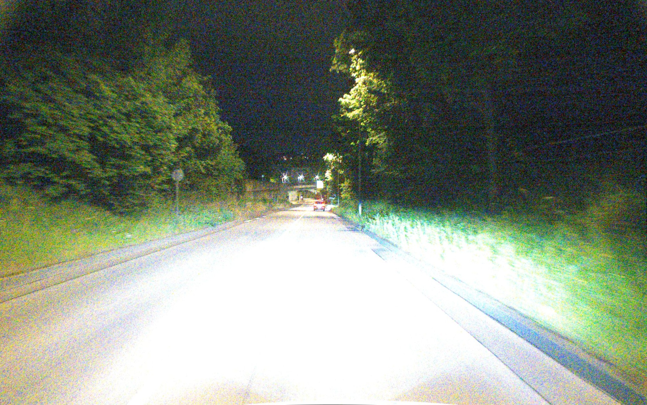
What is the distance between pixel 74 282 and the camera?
1009 cm

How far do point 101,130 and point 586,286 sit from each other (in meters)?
13.7

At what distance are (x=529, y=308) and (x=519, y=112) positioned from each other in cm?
2229

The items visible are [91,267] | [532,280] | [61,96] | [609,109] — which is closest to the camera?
[532,280]

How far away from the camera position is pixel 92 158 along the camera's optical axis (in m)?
15.6

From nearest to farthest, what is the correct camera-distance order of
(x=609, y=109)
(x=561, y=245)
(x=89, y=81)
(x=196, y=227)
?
1. (x=561, y=245)
2. (x=89, y=81)
3. (x=609, y=109)
4. (x=196, y=227)

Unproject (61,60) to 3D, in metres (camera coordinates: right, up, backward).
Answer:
(-7.87, 3.89, -16.02)

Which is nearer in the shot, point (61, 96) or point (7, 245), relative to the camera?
point (7, 245)

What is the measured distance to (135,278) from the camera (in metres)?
10.5

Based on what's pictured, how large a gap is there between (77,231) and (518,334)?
42.5ft

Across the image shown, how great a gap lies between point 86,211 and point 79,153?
119 inches

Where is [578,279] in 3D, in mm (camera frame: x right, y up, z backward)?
(3331, -1016, -7253)

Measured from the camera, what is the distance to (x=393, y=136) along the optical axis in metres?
28.6

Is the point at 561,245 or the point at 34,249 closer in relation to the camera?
the point at 561,245

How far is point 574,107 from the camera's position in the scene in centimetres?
2410

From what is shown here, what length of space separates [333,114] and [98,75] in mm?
33049

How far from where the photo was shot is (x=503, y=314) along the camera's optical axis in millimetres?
6994

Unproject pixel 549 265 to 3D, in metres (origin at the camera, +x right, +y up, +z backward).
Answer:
(3.41, -0.97, -8.41)

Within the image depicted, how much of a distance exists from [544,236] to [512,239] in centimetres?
139

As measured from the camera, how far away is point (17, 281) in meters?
9.34

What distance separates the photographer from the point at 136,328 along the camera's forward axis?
6497 mm

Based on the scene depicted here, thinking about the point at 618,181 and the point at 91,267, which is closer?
the point at 618,181

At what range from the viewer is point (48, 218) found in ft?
47.8
